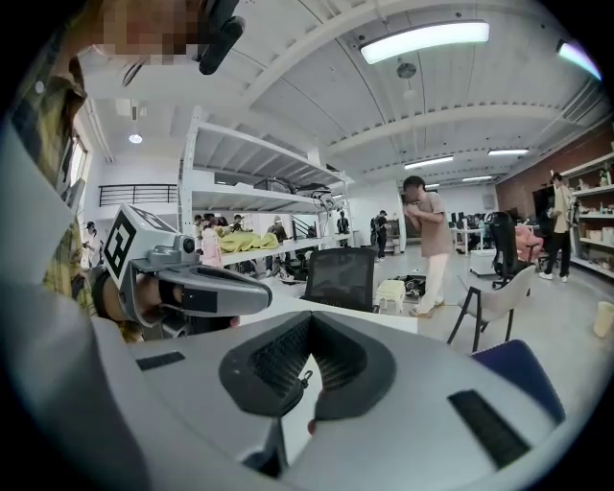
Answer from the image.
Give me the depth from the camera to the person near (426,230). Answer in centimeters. about 134 cm
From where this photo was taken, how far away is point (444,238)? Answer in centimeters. about 120 cm
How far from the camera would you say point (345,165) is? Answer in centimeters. about 375 cm
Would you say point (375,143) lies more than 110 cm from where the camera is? yep
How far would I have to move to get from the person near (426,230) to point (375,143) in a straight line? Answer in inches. about 97 in
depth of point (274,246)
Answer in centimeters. about 103 cm
